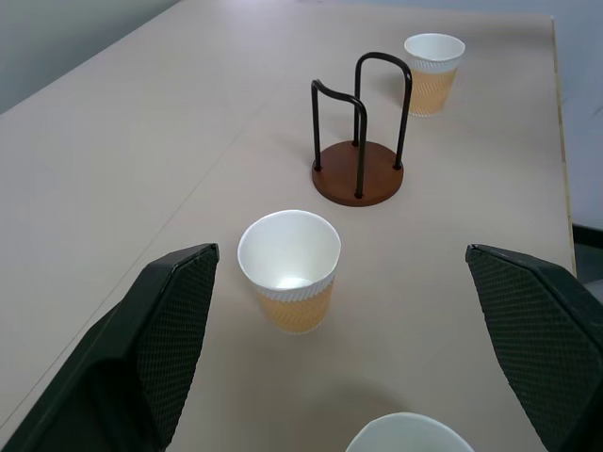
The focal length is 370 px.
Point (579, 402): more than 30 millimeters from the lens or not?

yes

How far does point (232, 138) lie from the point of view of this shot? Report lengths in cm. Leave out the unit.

48.7

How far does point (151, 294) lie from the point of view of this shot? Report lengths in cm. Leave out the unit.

6.8

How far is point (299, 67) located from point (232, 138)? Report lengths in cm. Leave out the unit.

19.6

